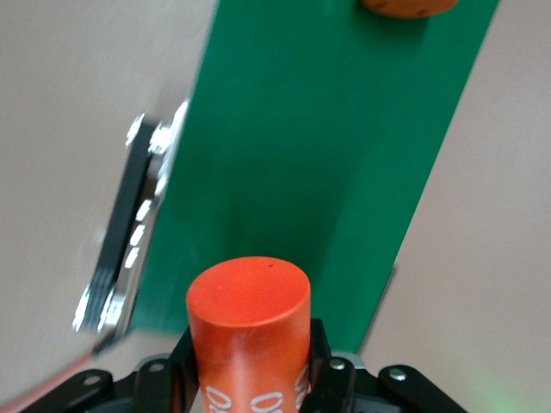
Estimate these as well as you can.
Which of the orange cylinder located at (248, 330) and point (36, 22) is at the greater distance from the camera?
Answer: point (36, 22)
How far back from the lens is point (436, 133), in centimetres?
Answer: 19.7 centimetres
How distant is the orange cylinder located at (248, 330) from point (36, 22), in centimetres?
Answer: 22.5 centimetres
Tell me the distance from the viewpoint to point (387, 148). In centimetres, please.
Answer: 19.4 centimetres
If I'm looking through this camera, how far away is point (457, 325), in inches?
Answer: 13.4 inches
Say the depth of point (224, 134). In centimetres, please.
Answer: 17.4 centimetres
